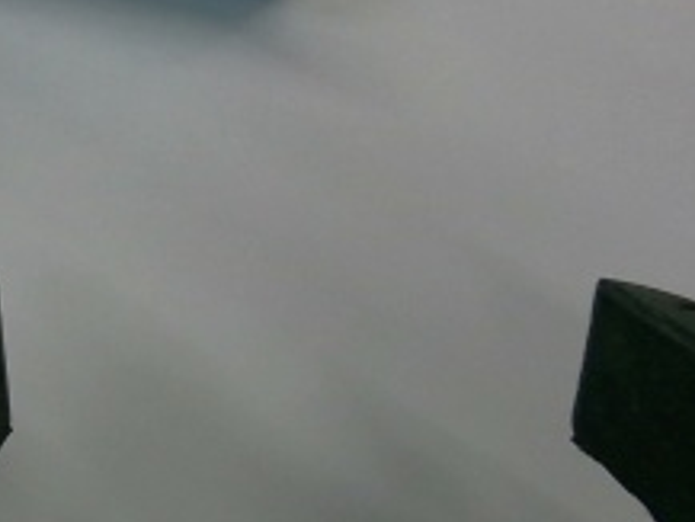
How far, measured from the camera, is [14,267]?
12.1 centimetres

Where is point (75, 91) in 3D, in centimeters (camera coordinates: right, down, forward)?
(-5.9, -3.7, 14.3)

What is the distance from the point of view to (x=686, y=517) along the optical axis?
3.39 inches

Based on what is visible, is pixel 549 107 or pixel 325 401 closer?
pixel 325 401

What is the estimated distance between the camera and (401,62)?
6.86 inches

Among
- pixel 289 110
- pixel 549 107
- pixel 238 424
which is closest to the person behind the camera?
pixel 238 424

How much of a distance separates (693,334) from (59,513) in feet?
0.300

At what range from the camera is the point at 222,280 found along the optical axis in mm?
132

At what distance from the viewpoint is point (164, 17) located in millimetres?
161

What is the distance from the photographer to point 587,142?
0.177 metres

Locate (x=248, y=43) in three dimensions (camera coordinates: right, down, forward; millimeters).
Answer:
(-24, -52, 164)

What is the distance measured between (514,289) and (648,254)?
0.117ft

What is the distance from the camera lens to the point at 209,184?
0.142 meters

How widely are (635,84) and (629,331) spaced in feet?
0.390

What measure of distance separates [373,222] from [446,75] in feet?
0.164

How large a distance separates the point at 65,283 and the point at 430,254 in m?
0.074

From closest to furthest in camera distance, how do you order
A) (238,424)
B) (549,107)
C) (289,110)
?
(238,424) → (289,110) → (549,107)

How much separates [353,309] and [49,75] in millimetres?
83

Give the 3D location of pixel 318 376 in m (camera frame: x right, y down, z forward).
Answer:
(-0.006, 0.021, 0.128)

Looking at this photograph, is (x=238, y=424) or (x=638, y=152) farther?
(x=638, y=152)

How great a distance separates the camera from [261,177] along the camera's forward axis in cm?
14.6

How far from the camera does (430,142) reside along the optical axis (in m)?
0.164

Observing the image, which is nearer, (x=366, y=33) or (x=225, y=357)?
(x=225, y=357)
